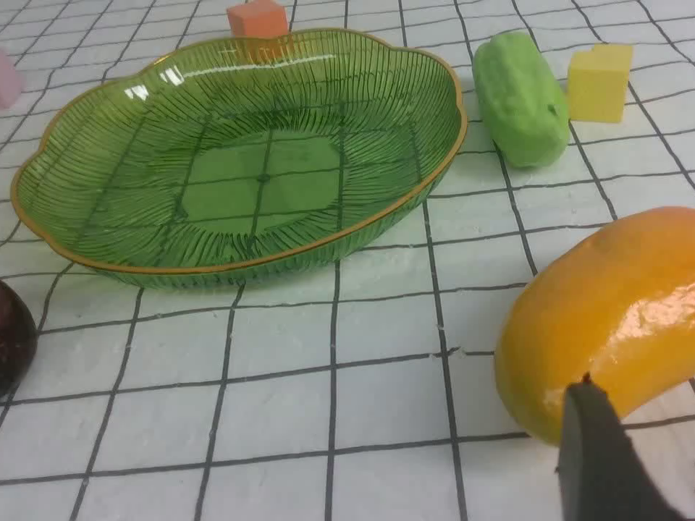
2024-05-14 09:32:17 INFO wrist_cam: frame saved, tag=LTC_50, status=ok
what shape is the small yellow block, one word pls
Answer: Cube
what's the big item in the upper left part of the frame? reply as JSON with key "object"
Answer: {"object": "green translucent dish with a gold rim"}
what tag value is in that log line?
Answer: The tag is LTC_50.
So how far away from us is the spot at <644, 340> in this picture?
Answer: Roughly 212 mm.
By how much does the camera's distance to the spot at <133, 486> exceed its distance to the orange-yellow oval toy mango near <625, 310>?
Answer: Looks like 43 mm.
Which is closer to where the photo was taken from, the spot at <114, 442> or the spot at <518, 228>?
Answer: That's the spot at <114, 442>.
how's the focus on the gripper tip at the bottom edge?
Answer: Blurry, out of focus
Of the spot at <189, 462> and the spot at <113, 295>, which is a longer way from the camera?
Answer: It would be the spot at <113, 295>.
